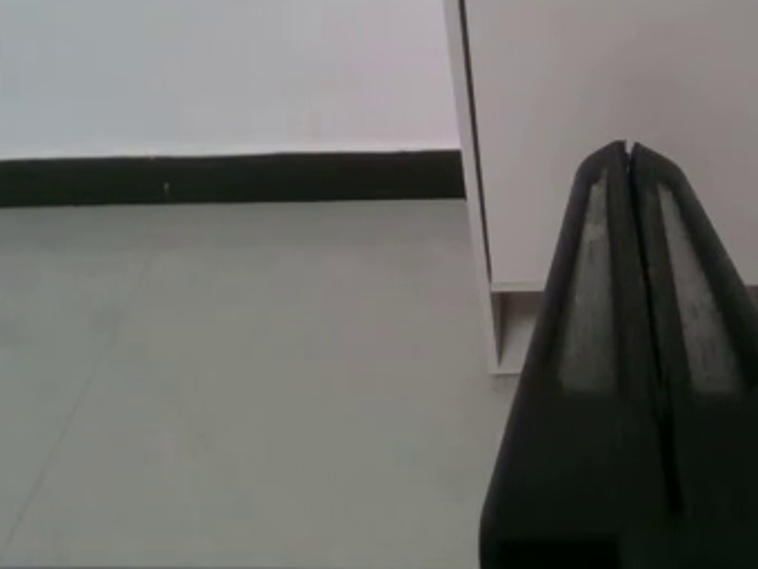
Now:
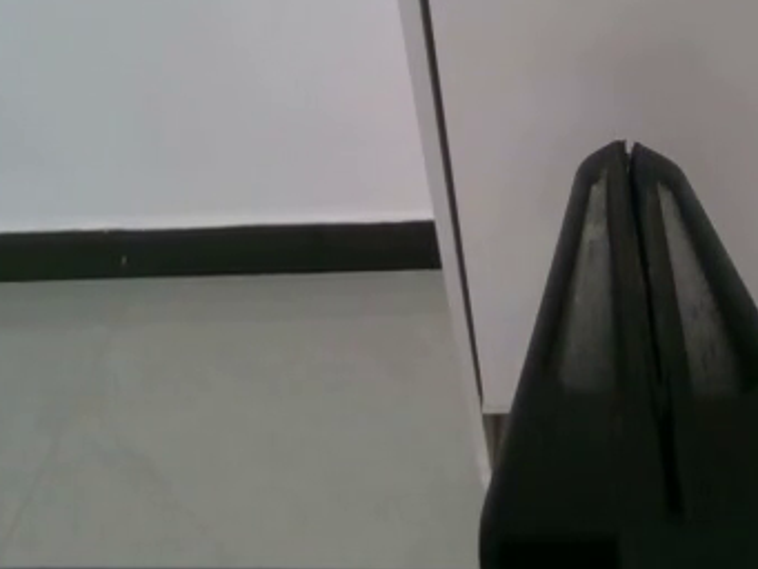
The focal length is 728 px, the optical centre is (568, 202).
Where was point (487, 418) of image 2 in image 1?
[497, 296]
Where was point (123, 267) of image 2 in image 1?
[165, 192]
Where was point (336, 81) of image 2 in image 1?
[363, 15]
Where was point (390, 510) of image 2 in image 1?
[409, 392]
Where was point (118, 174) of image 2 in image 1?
[165, 102]
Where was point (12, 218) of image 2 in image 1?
[67, 145]
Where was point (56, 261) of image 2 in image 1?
[105, 185]
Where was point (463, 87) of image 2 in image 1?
out of view
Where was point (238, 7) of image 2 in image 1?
out of view
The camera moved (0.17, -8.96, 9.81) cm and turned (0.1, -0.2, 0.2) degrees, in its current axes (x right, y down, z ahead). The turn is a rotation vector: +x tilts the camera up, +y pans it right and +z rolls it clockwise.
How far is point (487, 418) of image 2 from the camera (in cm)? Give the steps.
In image 1: (497, 296)
Lens distortion: small
Corrected for the turn = (497, 296) rotated by (-0.1, 0.2, -0.2) degrees = (500, 298)
Shift in y = 298 - 418 = -120 px
Pixels from centre = 298 - 202 = 96 px
Depth = (focal length * move down - pixels from centre * move ahead) / shift = (728 * (-8.96) - 96 * 9.81) / (-120) = (-6522.88 - 941.76) / (-120) = -7464.64 / (-120) = 62.2 cm
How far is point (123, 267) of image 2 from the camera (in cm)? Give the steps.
In image 1: (165, 192)
Lens distortion: small
Corrected for the turn = (165, 192) rotated by (-0.1, 0.2, -0.2) degrees = (168, 195)
Shift in y = 195 - 267 = -72 px
Pixels from centre = 195 - 202 = -7 px
Depth = (focal length * move down - pixels from centre * move ahead) / shift = (728 * (-8.96) - (-7) * 9.81) / (-72) = (-6522.88 - (-68.67)) / (-72) = -6454.21 / (-72) = 89.6 cm
